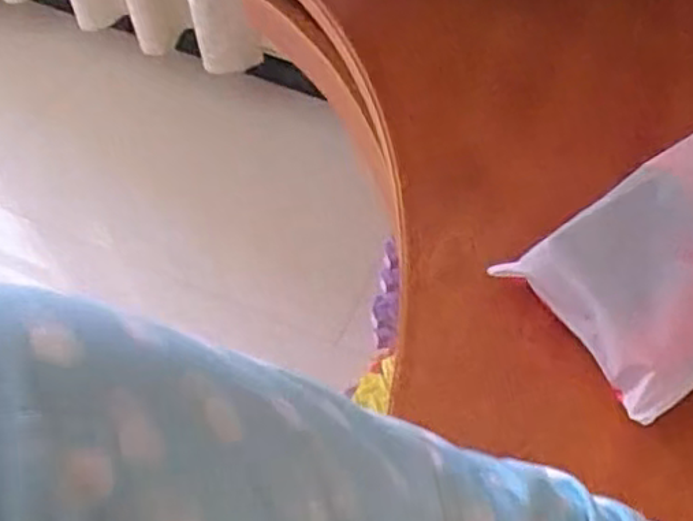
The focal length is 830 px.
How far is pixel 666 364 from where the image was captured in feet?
1.806

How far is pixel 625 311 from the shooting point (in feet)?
1.889

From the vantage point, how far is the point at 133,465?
18.7 centimetres

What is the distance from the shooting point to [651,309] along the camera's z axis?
0.571 m

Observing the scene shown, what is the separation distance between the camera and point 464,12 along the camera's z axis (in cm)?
87.1

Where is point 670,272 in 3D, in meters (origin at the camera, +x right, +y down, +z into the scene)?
(0.235, 0.008, 0.583)

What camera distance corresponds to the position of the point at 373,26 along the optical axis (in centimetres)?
96.5

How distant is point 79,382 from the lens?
0.620 feet

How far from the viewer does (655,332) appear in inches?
22.11

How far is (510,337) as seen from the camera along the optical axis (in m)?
0.624
